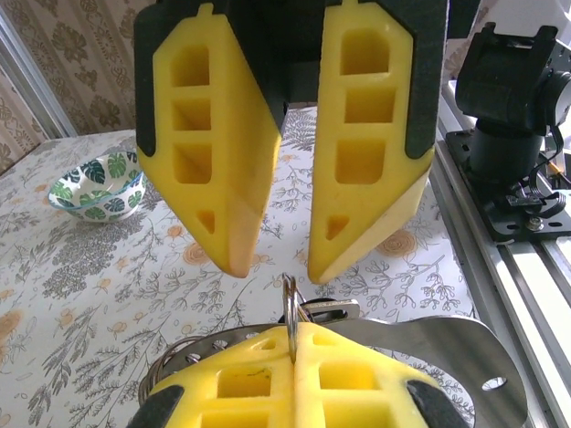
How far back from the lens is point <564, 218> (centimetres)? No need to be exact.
32 cm
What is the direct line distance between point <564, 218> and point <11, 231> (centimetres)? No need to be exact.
65 cm
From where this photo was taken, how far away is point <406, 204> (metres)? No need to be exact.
0.08 m
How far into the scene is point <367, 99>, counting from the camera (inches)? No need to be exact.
3 in
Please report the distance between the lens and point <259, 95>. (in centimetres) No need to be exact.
11 cm
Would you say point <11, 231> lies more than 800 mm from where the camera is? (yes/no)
no
